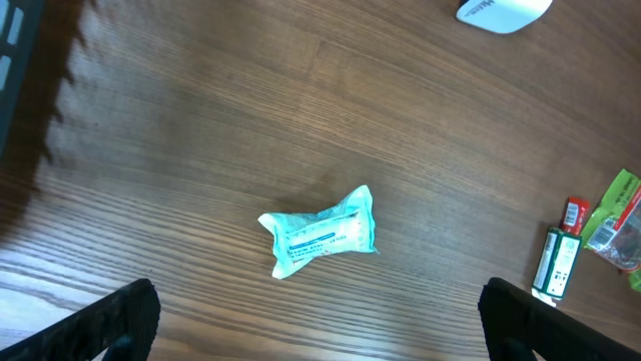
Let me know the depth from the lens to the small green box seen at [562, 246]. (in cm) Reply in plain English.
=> From where the picture was taken, the small green box seen at [562, 246] is about 46.0 cm away.
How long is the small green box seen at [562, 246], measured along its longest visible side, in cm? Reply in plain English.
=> In the real world, the longest dimension of the small green box seen at [562, 246] is about 9.3 cm.
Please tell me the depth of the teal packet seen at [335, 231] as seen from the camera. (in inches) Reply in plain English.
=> The z-distance from the camera to the teal packet seen at [335, 231] is 13.3 in.
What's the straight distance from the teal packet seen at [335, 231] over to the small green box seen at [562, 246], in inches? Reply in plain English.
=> The small green box seen at [562, 246] lies at a distance from the teal packet seen at [335, 231] of about 14.0 in.
